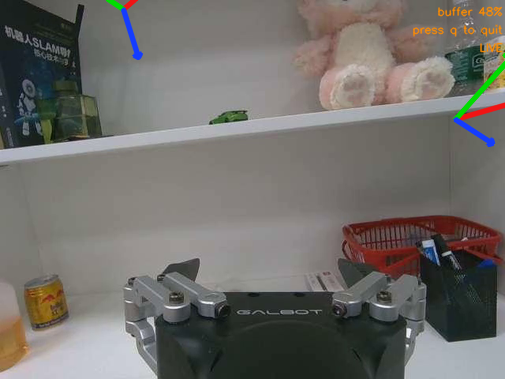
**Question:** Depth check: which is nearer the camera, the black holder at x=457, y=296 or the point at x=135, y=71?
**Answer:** The black holder at x=457, y=296.

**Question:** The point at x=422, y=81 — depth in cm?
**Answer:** Around 44.0cm.

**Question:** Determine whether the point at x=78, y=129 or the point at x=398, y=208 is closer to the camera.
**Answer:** The point at x=78, y=129.

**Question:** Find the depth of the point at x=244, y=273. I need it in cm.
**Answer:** Around 72.1cm.

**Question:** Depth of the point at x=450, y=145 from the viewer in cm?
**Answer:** Around 65.6cm.

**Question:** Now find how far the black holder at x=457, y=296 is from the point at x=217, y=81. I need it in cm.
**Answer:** Around 57.2cm.

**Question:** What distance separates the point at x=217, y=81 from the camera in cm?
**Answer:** Around 65.5cm.

